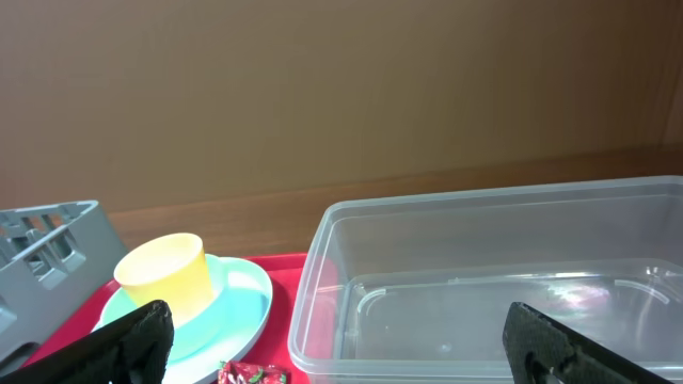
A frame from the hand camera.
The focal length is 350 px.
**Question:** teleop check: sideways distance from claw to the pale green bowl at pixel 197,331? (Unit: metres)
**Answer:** Left by 0.129 m.

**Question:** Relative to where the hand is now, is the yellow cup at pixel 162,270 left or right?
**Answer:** Left.

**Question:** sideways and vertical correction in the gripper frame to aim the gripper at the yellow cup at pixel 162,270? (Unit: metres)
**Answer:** Left by 0.161 m and down by 0.125 m.

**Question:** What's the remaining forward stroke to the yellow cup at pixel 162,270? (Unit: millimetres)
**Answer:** 182 mm.

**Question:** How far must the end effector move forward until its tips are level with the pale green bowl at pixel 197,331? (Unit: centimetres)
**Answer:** 15.9 cm.

